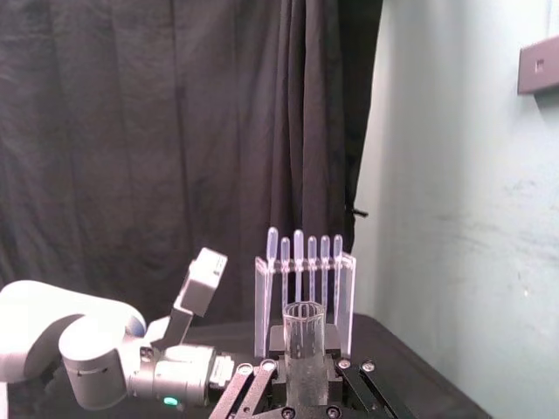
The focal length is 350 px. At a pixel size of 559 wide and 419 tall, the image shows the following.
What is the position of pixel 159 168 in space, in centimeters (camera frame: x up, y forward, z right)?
(15.9, 116.3, -41.8)

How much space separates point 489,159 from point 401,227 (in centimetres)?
40.2

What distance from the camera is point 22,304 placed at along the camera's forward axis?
0.369 m

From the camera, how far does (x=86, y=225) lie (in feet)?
3.842

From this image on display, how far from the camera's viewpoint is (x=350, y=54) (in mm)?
1009

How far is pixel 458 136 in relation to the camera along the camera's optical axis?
0.890m

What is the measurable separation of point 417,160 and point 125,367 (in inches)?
38.47

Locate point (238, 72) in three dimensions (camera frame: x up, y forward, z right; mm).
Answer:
(474, 1134, -146)

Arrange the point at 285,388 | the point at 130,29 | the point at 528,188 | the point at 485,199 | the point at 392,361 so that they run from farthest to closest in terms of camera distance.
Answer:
the point at 130,29 → the point at 485,199 → the point at 528,188 → the point at 392,361 → the point at 285,388

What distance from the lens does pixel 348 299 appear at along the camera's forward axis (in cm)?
56.9

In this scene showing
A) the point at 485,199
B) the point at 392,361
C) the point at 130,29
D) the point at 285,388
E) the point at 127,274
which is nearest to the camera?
the point at 285,388

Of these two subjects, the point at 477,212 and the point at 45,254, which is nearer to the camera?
the point at 477,212

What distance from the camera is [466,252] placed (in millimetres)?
871

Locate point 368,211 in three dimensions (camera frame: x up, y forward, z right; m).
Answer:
(0.013, 1.373, 0.340)

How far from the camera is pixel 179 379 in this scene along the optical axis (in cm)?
34.3

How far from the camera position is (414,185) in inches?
42.50

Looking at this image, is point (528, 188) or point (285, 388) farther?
point (528, 188)

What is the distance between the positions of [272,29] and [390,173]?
0.617 metres

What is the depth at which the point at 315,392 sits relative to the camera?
0.467 feet

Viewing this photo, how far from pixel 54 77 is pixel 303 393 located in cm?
132.7

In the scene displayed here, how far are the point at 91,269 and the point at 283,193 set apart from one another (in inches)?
28.92

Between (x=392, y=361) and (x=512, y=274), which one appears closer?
(x=392, y=361)

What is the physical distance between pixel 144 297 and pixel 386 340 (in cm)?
87.9
